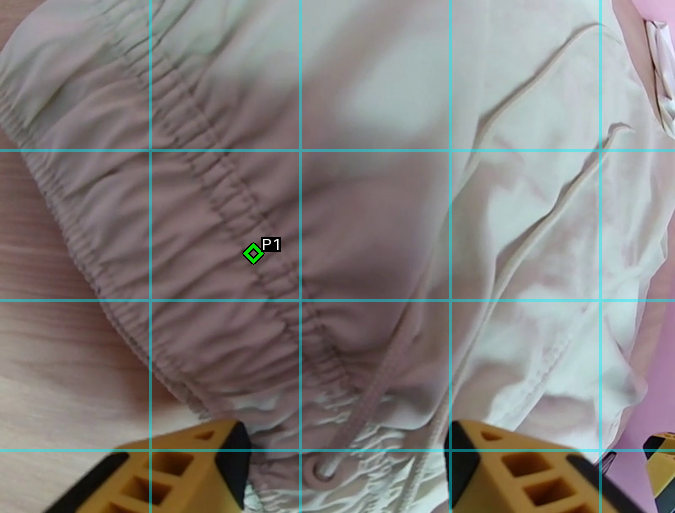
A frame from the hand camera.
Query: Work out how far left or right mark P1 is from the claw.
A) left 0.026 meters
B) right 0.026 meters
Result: A
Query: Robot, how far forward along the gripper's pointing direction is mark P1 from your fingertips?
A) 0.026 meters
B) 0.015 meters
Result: A
